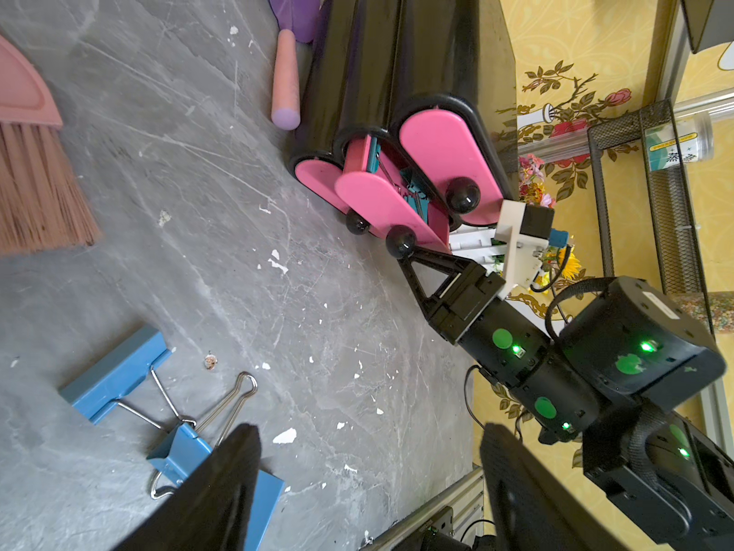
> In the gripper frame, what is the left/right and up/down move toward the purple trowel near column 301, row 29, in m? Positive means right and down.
[-0.069, -0.153]
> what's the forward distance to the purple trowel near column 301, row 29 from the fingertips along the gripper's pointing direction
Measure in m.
0.339
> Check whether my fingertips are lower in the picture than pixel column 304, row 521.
no
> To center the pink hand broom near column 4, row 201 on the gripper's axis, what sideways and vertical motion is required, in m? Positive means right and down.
[-0.177, -0.047]
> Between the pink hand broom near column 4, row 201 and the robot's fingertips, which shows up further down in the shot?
the robot's fingertips
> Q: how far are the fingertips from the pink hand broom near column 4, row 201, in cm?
20.2
